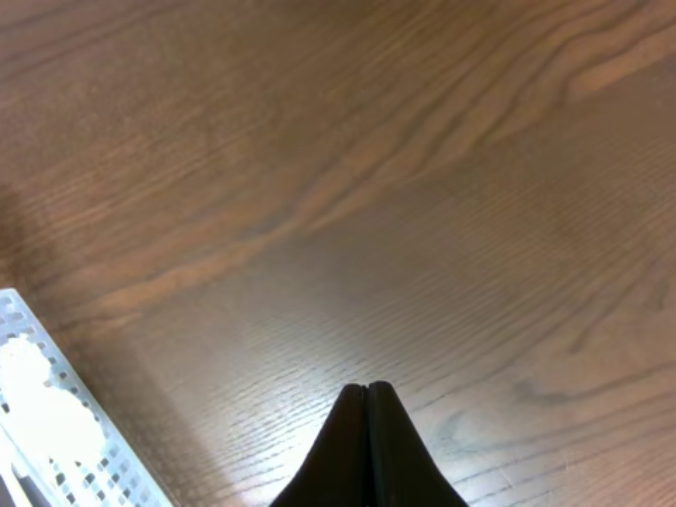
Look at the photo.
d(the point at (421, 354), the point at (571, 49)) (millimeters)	260
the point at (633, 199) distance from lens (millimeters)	344
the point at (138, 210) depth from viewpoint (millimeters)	353
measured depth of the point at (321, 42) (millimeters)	341
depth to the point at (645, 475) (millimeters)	360
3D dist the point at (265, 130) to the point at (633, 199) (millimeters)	289
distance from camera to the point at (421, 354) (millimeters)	356
